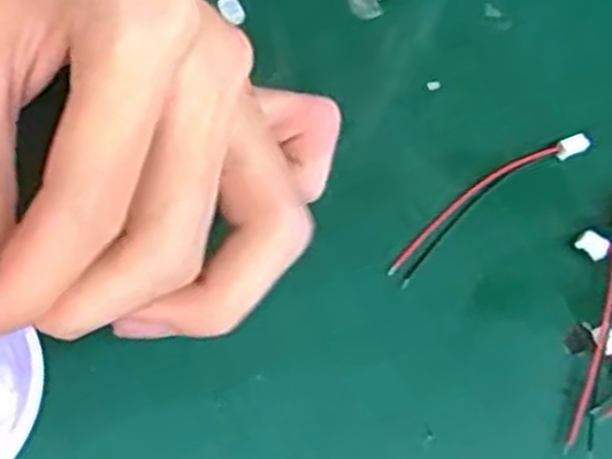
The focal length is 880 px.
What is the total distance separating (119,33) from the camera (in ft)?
0.57

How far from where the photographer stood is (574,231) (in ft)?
0.88

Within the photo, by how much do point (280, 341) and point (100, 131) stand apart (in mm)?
90

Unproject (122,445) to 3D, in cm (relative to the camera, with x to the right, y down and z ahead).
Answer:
(-4.6, 5.5, 21.7)

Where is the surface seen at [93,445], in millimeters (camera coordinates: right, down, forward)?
(-53, 55, 214)

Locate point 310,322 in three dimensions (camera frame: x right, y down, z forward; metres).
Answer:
(0.000, 0.025, 0.241)

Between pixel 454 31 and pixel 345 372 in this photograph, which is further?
pixel 454 31

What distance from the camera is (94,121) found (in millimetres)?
171

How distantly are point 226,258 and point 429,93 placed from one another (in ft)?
0.34

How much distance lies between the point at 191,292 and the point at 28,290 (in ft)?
0.14

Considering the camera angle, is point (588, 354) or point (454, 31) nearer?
point (588, 354)

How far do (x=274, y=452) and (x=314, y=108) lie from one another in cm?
8.8

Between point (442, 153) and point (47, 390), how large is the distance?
133mm

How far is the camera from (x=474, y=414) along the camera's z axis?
0.24 meters

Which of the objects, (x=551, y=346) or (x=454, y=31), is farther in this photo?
(x=454, y=31)

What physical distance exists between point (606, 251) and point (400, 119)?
6.6cm

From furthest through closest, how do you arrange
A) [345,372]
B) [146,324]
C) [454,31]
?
1. [454,31]
2. [345,372]
3. [146,324]

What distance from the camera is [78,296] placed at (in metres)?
0.18

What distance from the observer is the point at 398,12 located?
28.7 cm

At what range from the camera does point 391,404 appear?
0.24 m

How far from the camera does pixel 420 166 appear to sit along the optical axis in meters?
0.27

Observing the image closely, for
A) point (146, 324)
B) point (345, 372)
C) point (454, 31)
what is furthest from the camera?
point (454, 31)

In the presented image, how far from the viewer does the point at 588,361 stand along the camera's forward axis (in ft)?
0.83
